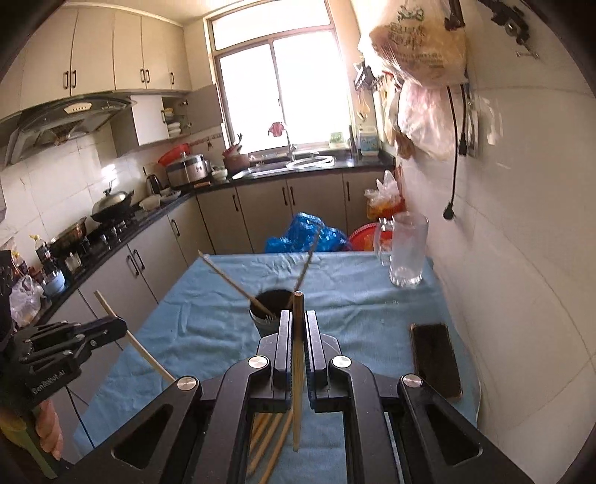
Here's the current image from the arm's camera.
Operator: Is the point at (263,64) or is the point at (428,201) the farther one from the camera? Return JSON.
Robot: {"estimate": "point at (263,64)"}
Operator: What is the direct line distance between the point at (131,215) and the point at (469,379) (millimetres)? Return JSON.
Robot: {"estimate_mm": 1765}
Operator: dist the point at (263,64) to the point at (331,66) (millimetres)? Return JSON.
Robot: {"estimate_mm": 611}
